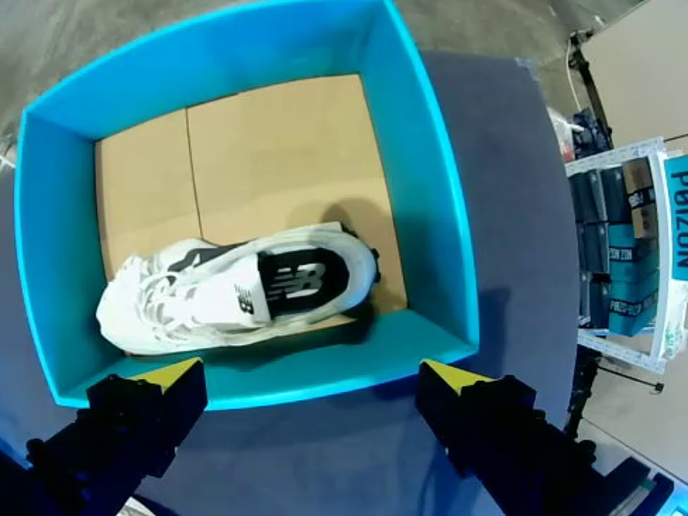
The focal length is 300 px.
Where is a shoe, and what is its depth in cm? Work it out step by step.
Pixel: (195, 296)
Opposite edges: (231, 246), (243, 344)
Size in the image = sqrt((243 - 231)**2 + (344 - 246)**2) = 99 px
Real size ~ 8.0 cm
Depth = focal length * real size / size in the image = 300 * 8.0 / 99 = 24.2 cm
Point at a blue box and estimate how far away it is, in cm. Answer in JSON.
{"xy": [229, 51], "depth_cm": 22.3}
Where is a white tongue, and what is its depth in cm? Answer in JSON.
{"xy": [229, 301], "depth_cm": 22.2}
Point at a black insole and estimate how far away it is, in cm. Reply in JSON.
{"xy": [301, 279], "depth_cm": 27.2}
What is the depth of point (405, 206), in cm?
27.5
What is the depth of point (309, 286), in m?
0.273
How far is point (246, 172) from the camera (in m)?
0.312
